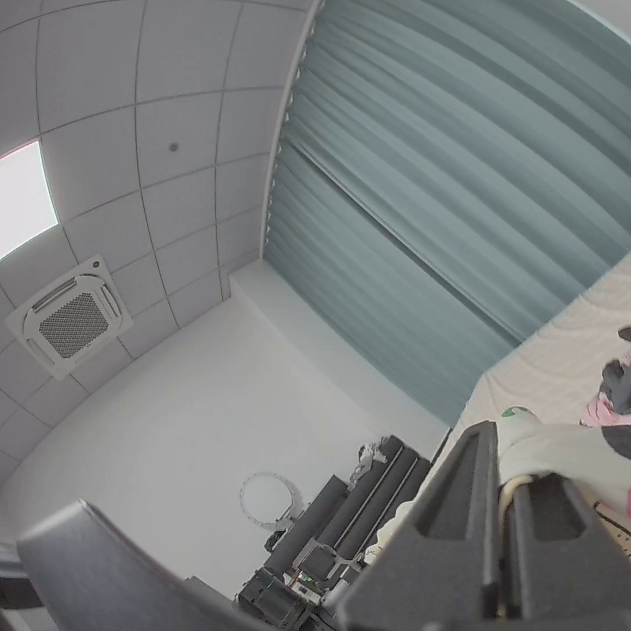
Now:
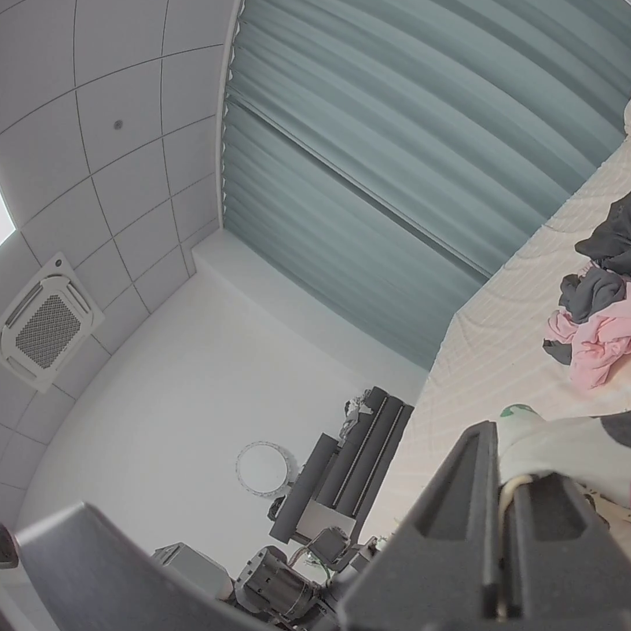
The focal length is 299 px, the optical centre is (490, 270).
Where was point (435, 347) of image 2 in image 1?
[459, 405]
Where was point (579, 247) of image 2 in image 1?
[623, 334]
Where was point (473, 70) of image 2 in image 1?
[520, 139]
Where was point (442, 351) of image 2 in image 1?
[468, 412]
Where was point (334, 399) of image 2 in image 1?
[350, 443]
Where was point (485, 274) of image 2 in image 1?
[518, 337]
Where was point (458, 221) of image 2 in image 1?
[494, 283]
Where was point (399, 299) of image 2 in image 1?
[428, 352]
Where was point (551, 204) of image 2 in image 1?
[590, 273]
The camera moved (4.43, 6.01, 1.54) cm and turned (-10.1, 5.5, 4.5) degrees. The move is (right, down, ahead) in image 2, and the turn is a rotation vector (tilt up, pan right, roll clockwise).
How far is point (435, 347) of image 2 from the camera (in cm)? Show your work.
Same point in image 1: (459, 405)
Lens distortion: too large to triangulate
Depth ~ 276.3 cm
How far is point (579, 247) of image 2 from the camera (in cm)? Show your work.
Same point in image 1: (623, 334)
Lens distortion: too large to triangulate
Depth ~ 66.6 cm
